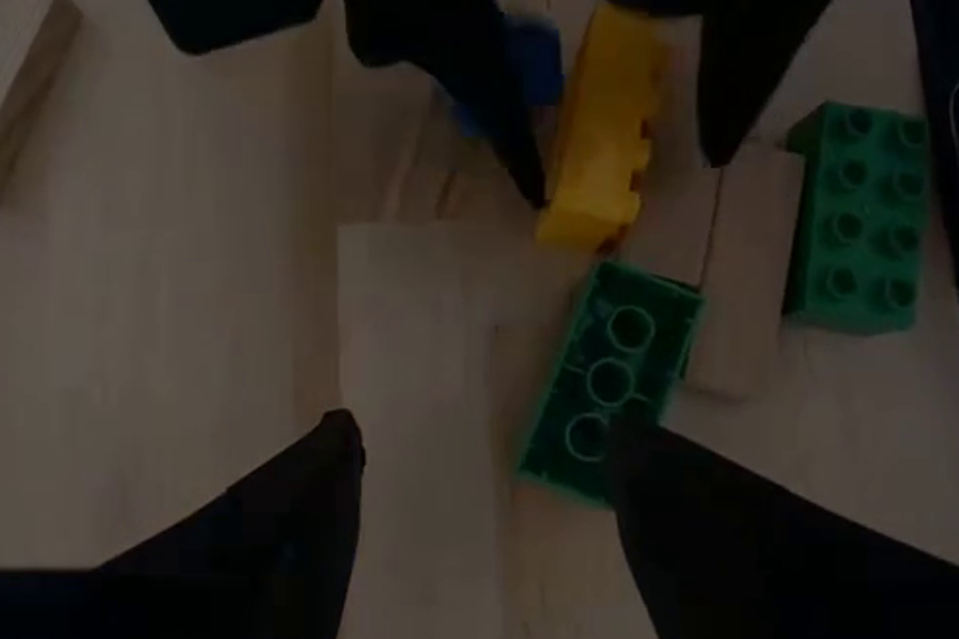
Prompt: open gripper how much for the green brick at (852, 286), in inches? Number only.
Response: 1.4

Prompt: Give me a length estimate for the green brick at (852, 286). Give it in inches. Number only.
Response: 2.6

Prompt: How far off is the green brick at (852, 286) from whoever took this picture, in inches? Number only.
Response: 7.0

